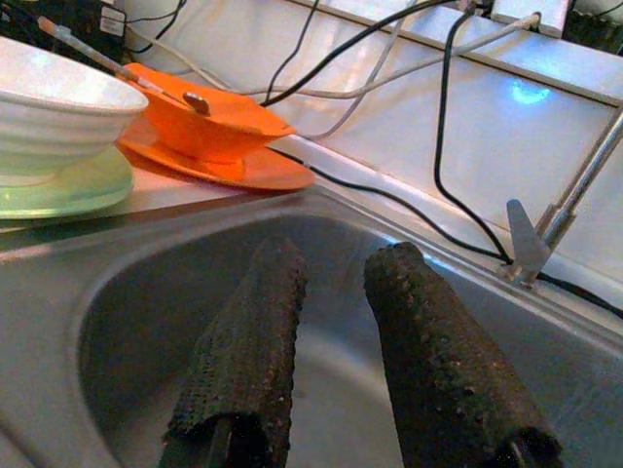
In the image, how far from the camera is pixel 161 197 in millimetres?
307

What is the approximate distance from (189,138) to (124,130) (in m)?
0.149

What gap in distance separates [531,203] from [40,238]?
0.475 meters

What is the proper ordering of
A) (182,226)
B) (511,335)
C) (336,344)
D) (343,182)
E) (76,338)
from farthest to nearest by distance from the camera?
(343,182)
(336,344)
(511,335)
(182,226)
(76,338)

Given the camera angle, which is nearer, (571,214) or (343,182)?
(571,214)

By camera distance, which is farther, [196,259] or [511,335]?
[511,335]

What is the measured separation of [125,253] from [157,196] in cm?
9.0

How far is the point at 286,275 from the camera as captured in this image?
86mm

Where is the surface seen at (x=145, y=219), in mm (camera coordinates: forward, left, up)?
(268, 114, 6)

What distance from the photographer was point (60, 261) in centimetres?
19.9

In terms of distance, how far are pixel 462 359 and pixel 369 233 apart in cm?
36.8

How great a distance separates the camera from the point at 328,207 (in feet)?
1.446

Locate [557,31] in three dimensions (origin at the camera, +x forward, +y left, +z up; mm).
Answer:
(384, -243, 194)

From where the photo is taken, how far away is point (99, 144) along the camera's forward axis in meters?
0.226

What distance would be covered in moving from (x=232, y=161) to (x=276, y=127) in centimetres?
7.3

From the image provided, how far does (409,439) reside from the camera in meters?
0.070

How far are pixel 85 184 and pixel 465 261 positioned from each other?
1.187 feet

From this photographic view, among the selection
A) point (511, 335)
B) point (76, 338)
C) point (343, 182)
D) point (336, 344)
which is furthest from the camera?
point (343, 182)

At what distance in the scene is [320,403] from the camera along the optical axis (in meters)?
0.412

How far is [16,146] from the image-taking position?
196 millimetres

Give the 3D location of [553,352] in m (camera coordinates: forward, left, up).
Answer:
(0.376, -0.235, -0.120)

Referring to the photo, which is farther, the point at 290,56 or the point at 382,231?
the point at 290,56

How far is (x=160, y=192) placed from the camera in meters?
0.314
